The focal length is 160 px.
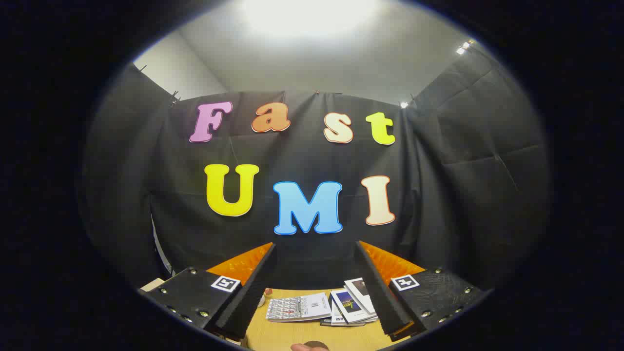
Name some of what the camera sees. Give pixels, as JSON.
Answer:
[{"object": "desk", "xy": [287, 336]}]

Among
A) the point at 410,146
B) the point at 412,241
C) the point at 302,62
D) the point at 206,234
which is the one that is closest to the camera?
the point at 206,234

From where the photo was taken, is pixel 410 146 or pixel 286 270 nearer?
pixel 286 270

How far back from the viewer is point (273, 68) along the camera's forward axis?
1743mm

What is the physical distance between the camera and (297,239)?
0.812 m

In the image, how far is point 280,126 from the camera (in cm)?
95.4

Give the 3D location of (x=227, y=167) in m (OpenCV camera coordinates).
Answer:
(-0.528, -0.095, 0.841)

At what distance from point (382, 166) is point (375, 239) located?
533 mm

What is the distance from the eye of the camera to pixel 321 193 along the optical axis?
0.893 metres

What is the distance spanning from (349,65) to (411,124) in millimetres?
1508

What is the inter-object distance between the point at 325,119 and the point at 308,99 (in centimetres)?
23.6

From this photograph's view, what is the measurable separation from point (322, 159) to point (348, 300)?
851 millimetres

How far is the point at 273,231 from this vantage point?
0.806 metres

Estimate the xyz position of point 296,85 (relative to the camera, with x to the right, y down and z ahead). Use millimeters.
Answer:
(-326, -1716, 2044)

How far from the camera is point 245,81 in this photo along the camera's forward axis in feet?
6.179

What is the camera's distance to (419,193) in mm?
930

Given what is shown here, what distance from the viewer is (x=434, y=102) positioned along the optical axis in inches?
29.99

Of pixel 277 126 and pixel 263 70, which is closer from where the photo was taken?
pixel 277 126
